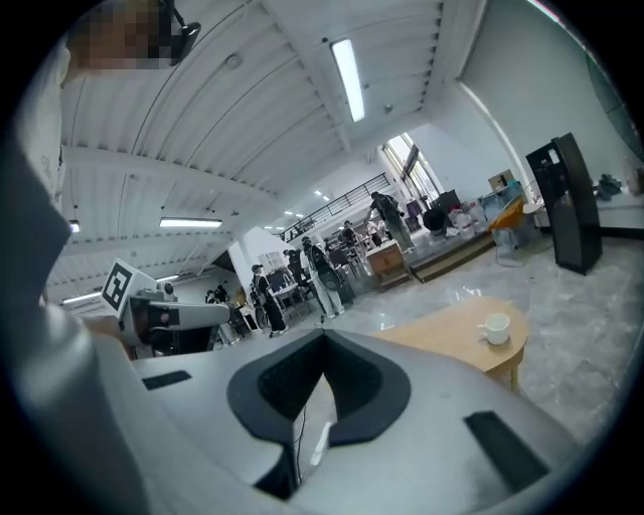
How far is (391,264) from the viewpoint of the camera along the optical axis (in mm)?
2578

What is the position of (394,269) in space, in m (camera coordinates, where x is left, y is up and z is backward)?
(-1.378, -0.371, -2.683)

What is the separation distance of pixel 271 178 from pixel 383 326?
3129mm

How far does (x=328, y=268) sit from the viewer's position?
103.75 inches

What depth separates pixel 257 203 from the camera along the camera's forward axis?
3.26 m

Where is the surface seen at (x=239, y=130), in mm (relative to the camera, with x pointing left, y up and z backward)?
(1016, 1475, -1436)

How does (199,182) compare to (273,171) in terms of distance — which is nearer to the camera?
(199,182)

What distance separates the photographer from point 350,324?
210.7 cm

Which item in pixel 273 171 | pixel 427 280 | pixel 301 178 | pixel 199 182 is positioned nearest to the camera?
pixel 199 182

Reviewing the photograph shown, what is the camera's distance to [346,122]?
1.92 metres

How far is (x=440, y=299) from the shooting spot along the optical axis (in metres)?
1.50

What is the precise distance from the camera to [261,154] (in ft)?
6.64

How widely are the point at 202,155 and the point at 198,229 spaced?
2.12 metres

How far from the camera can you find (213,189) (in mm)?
1996

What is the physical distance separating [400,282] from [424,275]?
0.52 meters

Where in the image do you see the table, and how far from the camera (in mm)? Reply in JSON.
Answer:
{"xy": [453, 328], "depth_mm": 564}

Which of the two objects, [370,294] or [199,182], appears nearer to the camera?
[199,182]

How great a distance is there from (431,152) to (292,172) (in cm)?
346.7
